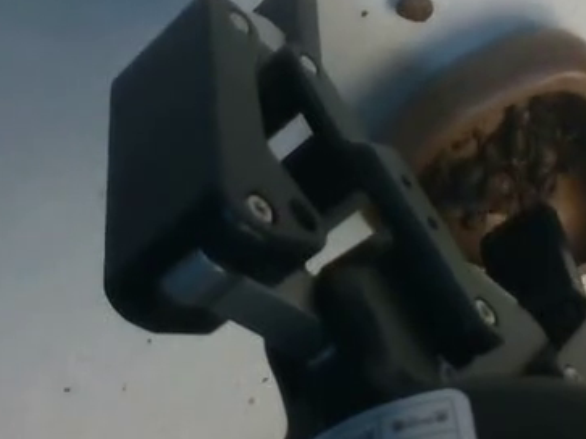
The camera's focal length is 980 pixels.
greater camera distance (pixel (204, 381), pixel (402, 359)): Pixel (204, 381).
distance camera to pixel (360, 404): 0.141 meters.
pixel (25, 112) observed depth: 0.255 meters.
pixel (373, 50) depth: 0.259 meters.
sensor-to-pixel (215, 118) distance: 0.147 meters.
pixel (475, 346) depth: 0.169 meters.
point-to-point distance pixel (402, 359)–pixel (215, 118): 0.046 meters.
